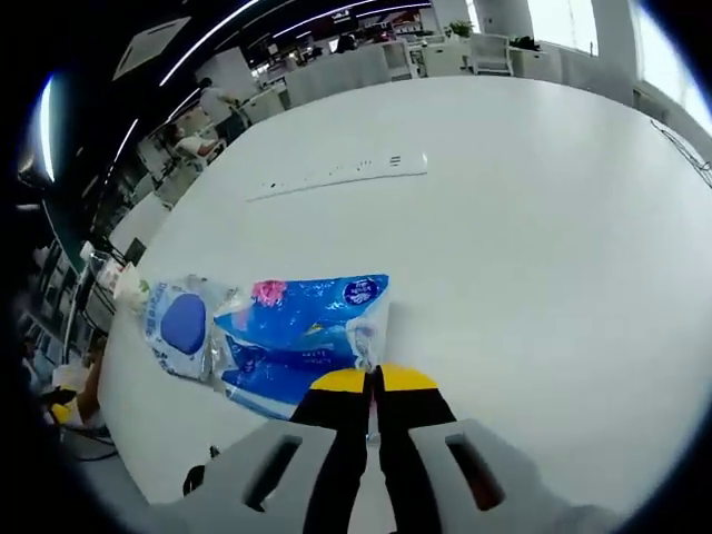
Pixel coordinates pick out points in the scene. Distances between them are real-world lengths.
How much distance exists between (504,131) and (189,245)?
0.563 metres

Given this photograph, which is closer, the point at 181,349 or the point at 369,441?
the point at 369,441

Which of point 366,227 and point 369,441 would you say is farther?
point 366,227

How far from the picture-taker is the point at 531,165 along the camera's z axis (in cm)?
21.9

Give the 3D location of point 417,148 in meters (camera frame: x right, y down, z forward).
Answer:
(0.069, -0.154, 0.294)

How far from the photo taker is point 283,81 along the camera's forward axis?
2.658 m

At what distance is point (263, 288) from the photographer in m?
0.152

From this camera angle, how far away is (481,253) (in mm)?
175

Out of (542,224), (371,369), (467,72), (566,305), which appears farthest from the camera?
(467,72)

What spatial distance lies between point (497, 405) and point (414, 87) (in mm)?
707

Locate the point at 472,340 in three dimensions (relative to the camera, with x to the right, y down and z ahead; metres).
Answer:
(0.069, 0.053, 0.138)

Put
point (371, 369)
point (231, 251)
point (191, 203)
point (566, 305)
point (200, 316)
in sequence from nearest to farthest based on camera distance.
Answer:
point (371, 369)
point (566, 305)
point (200, 316)
point (231, 251)
point (191, 203)

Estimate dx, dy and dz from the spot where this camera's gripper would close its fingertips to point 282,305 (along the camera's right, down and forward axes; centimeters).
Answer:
(-6.5, -2.7, 1.1)

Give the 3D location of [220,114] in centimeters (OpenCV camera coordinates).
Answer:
(-220.7, -219.9, 250.4)

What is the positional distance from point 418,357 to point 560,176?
0.261 meters

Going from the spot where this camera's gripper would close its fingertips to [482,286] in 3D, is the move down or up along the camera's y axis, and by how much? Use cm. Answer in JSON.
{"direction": "up", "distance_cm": 3.6}

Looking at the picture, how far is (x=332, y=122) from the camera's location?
1.517 feet

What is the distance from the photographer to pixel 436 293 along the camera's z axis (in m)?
0.167

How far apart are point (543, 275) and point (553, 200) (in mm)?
98

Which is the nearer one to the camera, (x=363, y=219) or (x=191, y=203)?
(x=363, y=219)

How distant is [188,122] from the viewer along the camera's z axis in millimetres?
3017

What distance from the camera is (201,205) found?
0.430 m

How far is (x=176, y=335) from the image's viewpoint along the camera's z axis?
0.200m

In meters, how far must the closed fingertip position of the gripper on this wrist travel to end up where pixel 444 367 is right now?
0.041

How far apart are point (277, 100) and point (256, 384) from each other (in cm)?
391.9

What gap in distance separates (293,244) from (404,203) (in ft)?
0.409

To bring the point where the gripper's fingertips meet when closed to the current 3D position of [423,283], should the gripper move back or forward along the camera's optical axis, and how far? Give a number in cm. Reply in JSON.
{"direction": "forward", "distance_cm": 4.7}
